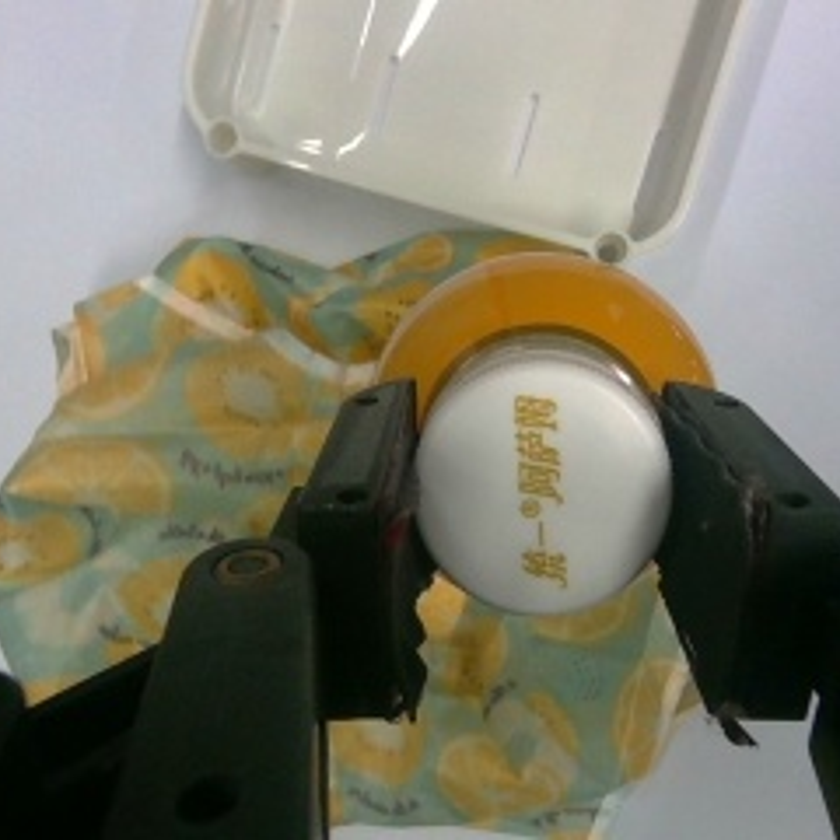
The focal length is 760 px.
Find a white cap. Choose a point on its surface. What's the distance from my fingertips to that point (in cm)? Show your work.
Where the fingertips would meet: at (533, 471), depth ≈ 11.4 cm
White cap: at (544, 463), depth ≈ 9.2 cm
Ahead = object depth - fingertip depth = 9.2 - 11.4 = -2.2 cm
Right of the fingertips ≈ -0.1 cm
Down from the fingertips ≈ -0.2 cm
Distance = sqrt(ahead^2 + right^2 + down^2) = sqrt((-2.2)^2 + (-0.1)^2 + (-0.2)^2) = 2.2 cm
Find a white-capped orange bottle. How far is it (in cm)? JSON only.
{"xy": [537, 348], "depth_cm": 9.6}
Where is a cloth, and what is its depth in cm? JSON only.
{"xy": [218, 351], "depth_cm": 26.8}
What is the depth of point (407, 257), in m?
0.309
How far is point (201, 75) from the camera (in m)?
0.309
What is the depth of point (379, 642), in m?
0.079
